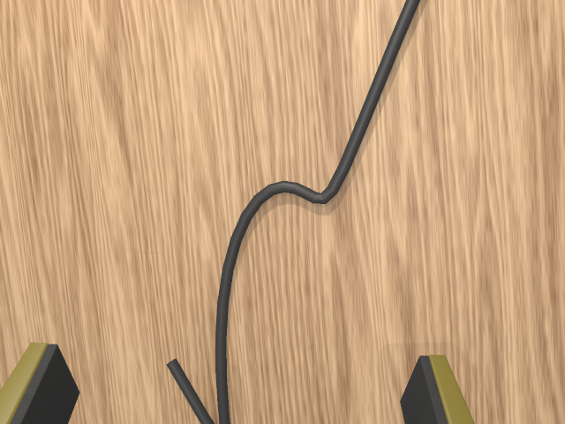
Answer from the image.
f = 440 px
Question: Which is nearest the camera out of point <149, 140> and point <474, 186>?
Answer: Between point <149, 140> and point <474, 186>, the lens is nearest to point <474, 186>.

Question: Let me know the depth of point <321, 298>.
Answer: The distance between the lens and point <321, 298> is 0.226 m.

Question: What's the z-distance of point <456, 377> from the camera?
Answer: In this image, the depth of point <456, 377> is roughly 0.215 m.

